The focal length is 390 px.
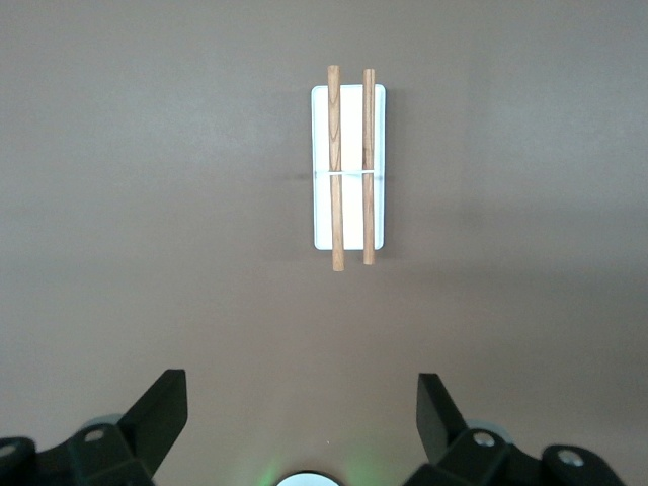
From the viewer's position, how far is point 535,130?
0.564m

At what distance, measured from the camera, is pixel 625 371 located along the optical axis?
625mm

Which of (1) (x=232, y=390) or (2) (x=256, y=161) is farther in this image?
(1) (x=232, y=390)

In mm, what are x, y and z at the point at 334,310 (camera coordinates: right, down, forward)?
(12, 102, 637)

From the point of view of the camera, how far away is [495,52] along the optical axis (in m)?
0.546

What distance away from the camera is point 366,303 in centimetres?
63.1

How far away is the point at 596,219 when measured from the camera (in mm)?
582

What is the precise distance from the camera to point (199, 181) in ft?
1.992

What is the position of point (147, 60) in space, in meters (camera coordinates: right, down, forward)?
(-0.266, -0.277, 0.575)

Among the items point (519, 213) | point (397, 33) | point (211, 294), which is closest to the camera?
point (397, 33)

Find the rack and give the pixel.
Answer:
[349, 167]

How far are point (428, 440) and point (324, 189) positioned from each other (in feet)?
1.588

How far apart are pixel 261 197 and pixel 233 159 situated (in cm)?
7.2

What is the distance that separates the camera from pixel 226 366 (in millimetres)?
668

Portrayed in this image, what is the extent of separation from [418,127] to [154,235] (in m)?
0.444

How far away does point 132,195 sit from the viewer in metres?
0.617

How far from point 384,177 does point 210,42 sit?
0.321m
